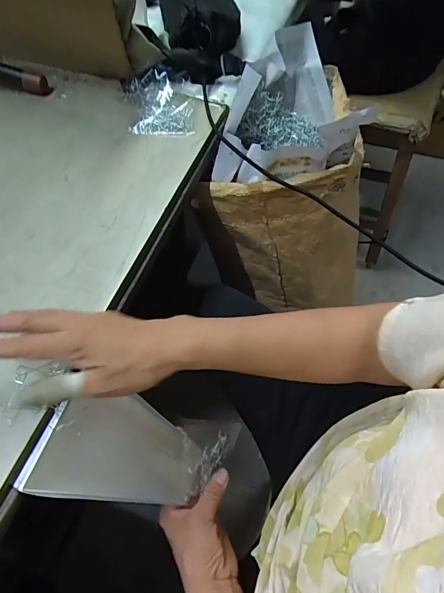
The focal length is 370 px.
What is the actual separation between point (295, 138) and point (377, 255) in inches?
33.33

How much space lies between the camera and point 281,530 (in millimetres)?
372

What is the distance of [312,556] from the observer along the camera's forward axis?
11.99 inches

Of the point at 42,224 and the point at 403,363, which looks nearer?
the point at 403,363

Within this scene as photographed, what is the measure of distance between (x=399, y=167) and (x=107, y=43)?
86.3cm

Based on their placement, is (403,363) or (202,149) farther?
(202,149)

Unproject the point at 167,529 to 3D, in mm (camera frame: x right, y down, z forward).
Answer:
(-56, 239, 382)

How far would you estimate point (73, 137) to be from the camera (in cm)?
53.0

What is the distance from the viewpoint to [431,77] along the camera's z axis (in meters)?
1.17

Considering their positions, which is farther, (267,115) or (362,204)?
(362,204)

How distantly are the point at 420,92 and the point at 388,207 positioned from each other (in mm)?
326

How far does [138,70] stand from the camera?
0.58 meters

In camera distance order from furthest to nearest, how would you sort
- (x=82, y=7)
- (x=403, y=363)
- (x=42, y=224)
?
(x=82, y=7), (x=42, y=224), (x=403, y=363)

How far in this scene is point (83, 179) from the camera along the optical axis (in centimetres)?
48.0

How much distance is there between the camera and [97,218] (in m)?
0.45

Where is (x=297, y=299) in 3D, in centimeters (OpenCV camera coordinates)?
(14.6, 0.5, 72.3)

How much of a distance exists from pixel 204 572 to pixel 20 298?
327mm

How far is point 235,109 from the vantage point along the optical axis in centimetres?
54.1

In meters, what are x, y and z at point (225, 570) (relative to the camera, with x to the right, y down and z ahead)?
(0.003, 0.265, 0.361)

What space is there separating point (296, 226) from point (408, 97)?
2.536 feet

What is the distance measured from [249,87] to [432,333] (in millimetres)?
409

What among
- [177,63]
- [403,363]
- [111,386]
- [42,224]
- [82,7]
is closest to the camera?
[111,386]

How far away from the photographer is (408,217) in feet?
4.80
